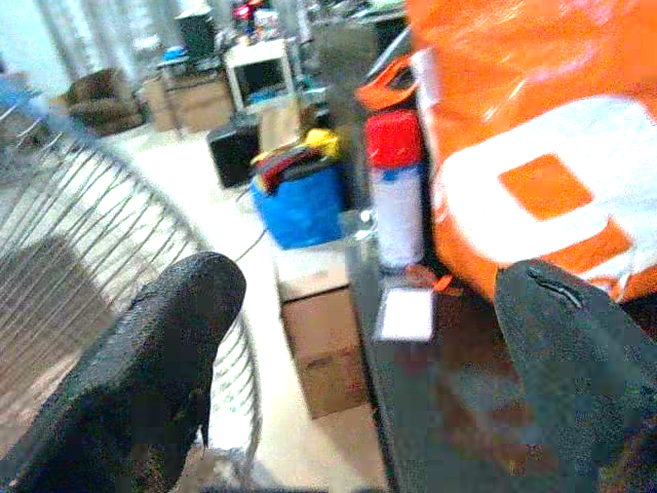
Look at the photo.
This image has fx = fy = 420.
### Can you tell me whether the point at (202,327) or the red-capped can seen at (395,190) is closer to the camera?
The point at (202,327)

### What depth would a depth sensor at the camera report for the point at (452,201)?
0.402m

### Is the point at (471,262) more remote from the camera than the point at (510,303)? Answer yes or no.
Yes

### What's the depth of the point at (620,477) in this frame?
0.062m

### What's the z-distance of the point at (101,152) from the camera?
0.223m

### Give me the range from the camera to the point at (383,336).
0.440m

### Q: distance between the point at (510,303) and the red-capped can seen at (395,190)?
0.391m

